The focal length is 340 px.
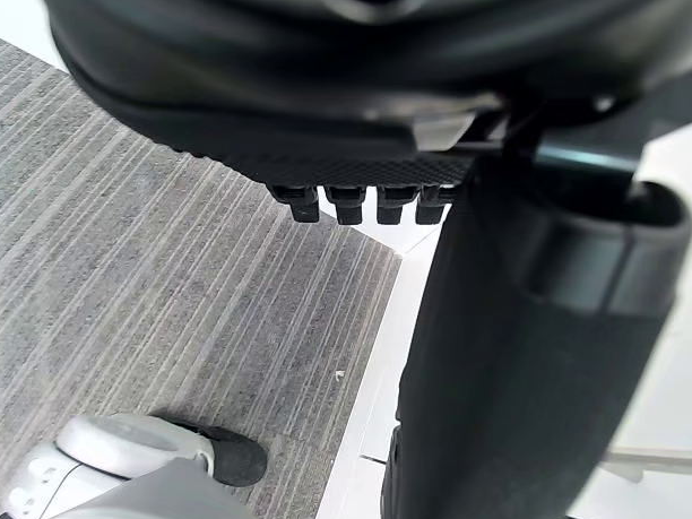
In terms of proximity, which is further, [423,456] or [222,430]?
[222,430]

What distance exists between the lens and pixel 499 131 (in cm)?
5.3

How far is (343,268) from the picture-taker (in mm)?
715

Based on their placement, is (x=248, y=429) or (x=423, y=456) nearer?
(x=423, y=456)

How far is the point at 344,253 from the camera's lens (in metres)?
0.729

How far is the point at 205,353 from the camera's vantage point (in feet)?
1.883

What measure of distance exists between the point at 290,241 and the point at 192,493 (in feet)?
1.732

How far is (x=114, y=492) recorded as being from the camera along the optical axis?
18.8 centimetres

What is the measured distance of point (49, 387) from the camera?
1.621 feet

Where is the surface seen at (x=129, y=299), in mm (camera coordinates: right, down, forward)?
(-349, 65, 567)

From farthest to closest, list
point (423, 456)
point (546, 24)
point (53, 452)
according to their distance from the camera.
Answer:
point (53, 452), point (423, 456), point (546, 24)

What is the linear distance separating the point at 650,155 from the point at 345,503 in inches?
21.27

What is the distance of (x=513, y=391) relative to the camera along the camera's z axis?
48mm

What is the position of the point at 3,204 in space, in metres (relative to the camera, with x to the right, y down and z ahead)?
(-0.536, -0.086, 0.561)

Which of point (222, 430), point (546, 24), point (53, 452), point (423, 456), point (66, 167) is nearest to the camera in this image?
point (546, 24)

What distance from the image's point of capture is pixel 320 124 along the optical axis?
0.052 m

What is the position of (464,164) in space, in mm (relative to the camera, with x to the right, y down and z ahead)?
(22, -17, 62)

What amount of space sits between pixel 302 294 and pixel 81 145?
0.463 metres

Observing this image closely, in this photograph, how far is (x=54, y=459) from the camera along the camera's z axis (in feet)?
0.838

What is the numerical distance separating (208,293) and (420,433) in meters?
0.604

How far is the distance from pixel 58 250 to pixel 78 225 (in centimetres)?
5.0

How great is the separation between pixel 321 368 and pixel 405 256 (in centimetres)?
30.5
